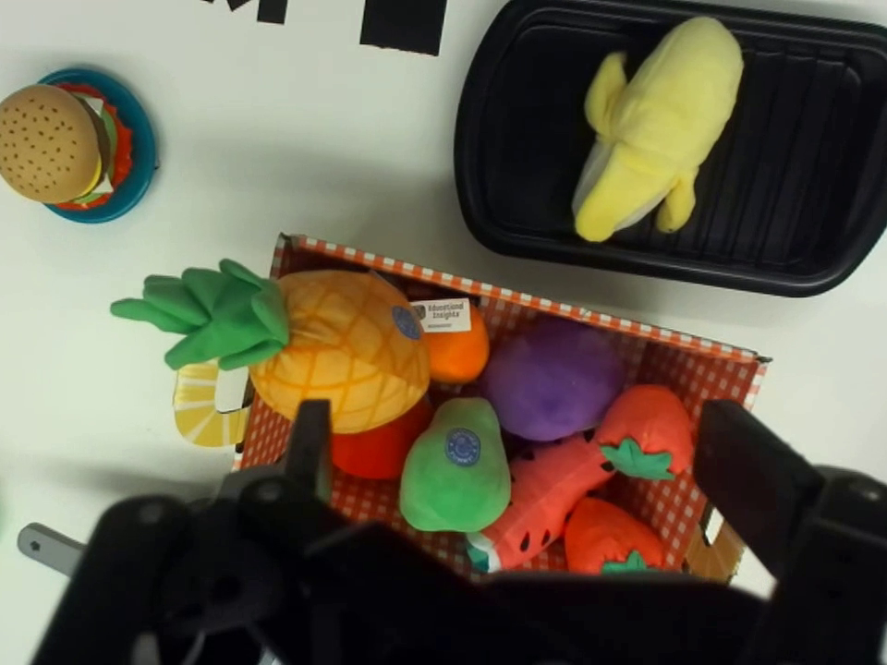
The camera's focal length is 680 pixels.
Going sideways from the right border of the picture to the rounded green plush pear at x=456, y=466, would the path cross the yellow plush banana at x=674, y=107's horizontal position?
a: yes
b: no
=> a
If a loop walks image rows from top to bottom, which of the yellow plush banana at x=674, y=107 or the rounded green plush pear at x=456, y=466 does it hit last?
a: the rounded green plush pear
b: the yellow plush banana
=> a
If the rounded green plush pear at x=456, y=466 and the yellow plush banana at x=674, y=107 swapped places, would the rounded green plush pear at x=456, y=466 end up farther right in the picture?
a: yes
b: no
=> a
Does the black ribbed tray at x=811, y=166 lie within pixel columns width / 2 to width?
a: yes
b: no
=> a
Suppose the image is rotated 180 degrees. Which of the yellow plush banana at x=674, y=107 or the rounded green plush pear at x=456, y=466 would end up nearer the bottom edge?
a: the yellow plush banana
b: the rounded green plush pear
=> a
